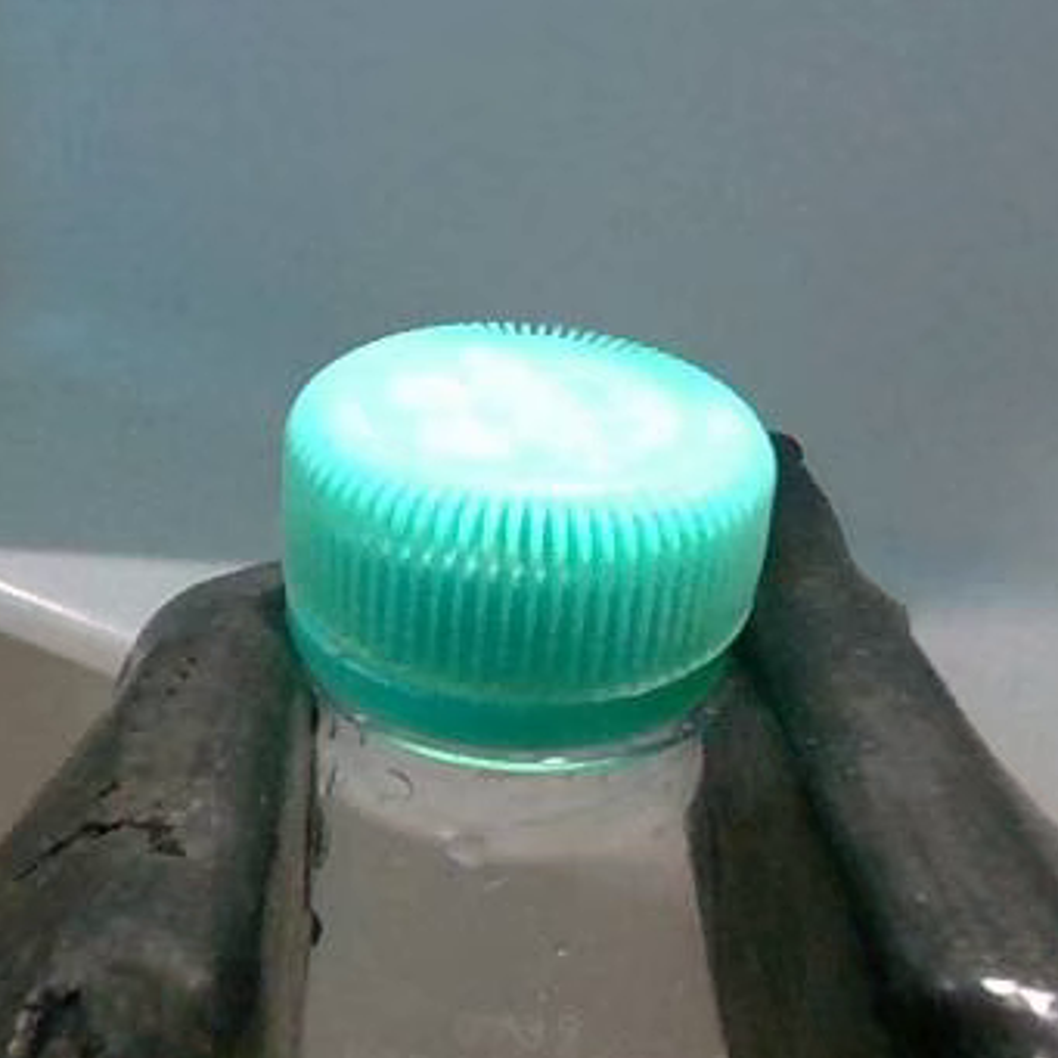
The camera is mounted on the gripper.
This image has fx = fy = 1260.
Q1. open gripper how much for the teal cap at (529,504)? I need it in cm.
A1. The width across the teal cap at (529,504) works out to 2.9 centimeters.

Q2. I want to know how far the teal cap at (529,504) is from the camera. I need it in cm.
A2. In camera coordinates, the teal cap at (529,504) has a depth of 6.9 centimeters.

